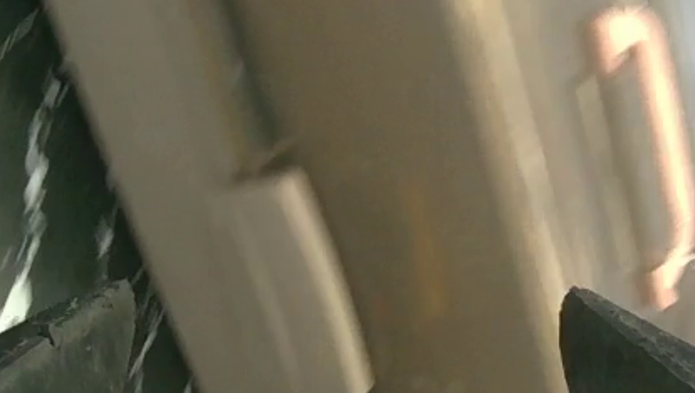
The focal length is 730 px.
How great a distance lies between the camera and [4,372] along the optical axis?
96 millimetres

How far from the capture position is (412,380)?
281mm

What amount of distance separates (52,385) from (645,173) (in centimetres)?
26.2

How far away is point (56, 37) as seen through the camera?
0.334m

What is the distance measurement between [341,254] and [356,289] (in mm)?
15

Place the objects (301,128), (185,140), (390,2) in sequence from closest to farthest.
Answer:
(390,2)
(301,128)
(185,140)

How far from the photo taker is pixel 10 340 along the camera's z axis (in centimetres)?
10.9

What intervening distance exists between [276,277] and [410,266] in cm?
5.4

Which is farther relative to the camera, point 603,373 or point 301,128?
point 301,128

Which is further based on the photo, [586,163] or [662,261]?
[662,261]

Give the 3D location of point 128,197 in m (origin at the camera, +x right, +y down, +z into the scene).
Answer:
(-0.104, 0.001, 0.346)

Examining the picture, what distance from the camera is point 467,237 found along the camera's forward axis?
0.251 metres

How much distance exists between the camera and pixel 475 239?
0.249 metres

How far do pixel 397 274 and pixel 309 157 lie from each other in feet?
0.182

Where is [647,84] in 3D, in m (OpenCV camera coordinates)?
(0.127, -0.047, 0.307)

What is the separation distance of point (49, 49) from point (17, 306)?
0.116 m

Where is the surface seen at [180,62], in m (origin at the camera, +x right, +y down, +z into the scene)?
(-0.065, -0.052, 0.286)

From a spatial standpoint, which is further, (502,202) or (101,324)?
(502,202)

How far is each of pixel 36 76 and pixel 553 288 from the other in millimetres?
238

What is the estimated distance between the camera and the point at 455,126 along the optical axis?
24.2 cm

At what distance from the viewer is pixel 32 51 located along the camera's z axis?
325mm

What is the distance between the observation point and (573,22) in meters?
0.282

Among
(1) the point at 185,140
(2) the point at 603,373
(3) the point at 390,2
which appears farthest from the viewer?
(1) the point at 185,140
